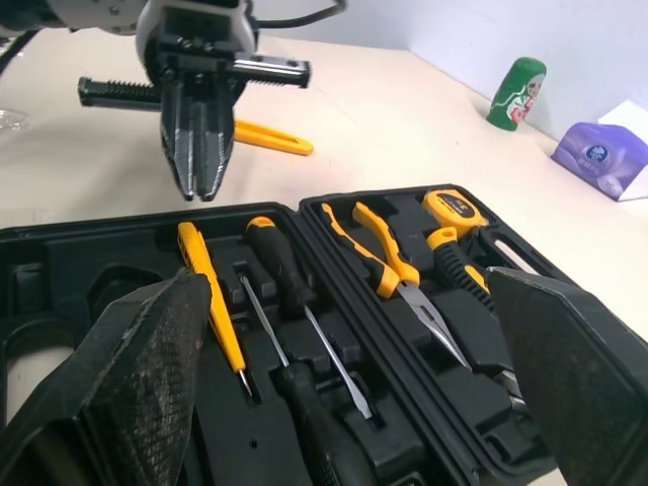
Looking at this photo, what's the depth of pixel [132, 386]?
5.8cm

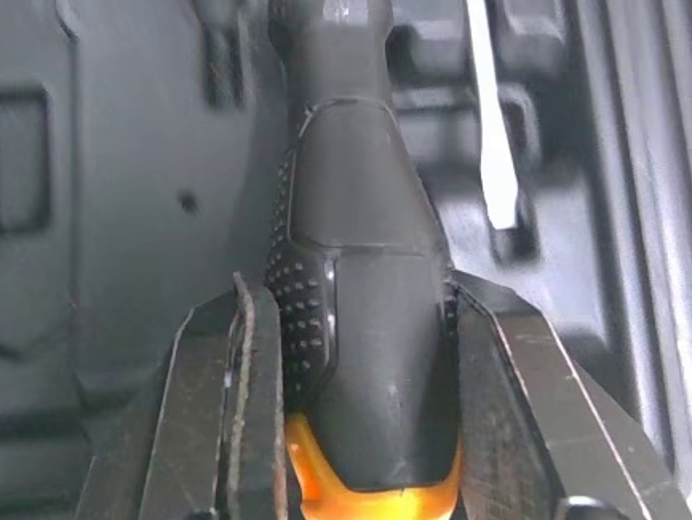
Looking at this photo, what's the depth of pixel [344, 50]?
9.5cm

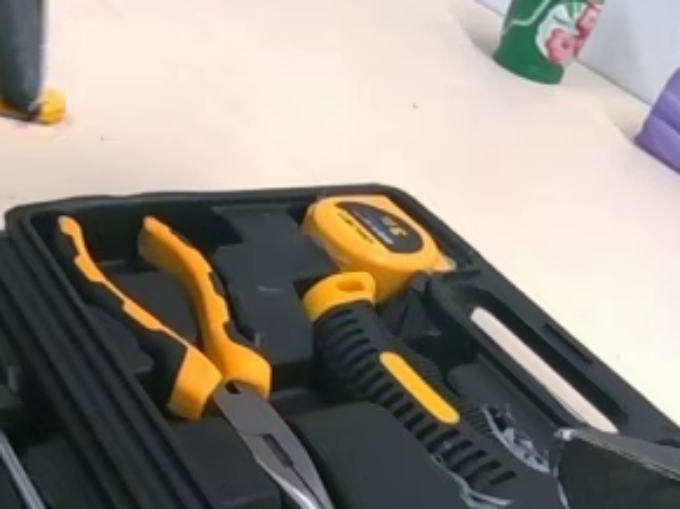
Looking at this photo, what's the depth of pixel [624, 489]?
9.0cm

